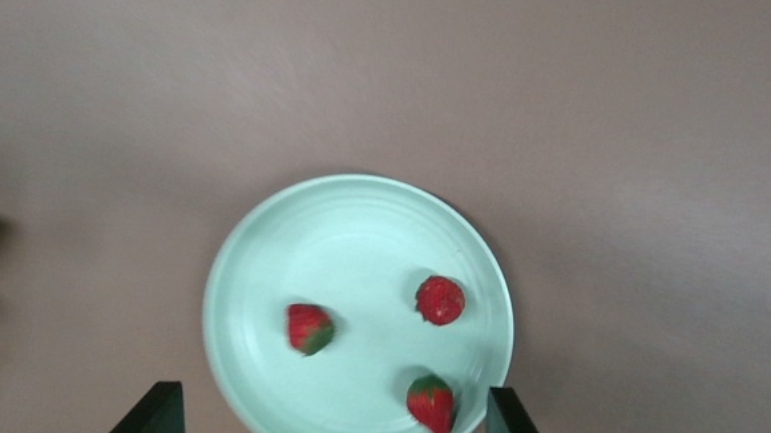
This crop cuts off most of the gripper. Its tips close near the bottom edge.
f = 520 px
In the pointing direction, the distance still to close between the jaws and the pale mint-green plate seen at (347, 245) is 0.187 m.
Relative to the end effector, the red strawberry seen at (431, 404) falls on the right.
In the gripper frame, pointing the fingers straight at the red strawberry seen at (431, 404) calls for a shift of 0.051 m right and 0.071 m down.
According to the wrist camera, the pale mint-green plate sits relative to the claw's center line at 0.030 m up.
